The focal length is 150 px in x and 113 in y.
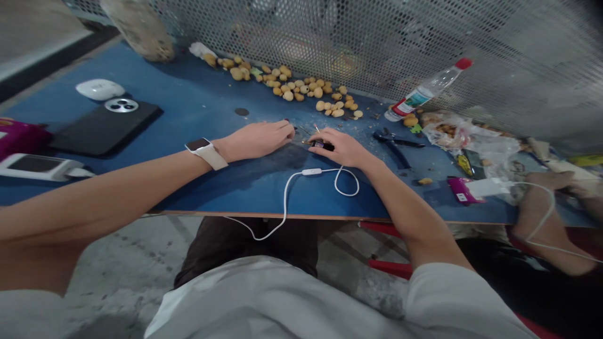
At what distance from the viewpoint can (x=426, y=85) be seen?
41.5 centimetres

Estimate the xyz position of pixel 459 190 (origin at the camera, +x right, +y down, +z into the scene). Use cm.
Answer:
(46.0, 7.2, 42.1)

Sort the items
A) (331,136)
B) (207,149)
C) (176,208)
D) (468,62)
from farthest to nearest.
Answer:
1. (468,62)
2. (331,136)
3. (176,208)
4. (207,149)

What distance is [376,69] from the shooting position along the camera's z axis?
472 millimetres

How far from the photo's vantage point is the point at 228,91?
37.9cm

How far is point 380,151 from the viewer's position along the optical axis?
0.43 metres

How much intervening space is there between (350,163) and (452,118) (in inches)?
22.36

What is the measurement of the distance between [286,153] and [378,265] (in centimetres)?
138.3

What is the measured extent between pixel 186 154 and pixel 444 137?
0.73m

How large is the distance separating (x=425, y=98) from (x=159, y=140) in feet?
2.26

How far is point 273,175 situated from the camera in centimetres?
30.1

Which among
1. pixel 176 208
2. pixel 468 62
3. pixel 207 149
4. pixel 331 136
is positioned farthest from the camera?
pixel 468 62

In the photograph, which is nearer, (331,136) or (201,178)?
(201,178)

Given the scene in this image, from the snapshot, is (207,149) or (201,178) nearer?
(207,149)

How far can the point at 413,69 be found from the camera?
1.521 feet

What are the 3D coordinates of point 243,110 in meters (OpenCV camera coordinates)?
(-0.136, -0.196, 0.357)

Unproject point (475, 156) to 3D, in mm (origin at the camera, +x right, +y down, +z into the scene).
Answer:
(684, -75, 567)

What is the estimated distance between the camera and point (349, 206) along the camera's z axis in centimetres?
31.1

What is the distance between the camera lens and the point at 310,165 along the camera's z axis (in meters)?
0.33

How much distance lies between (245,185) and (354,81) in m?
0.59

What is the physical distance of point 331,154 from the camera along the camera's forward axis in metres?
0.33

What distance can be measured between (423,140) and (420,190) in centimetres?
28.4
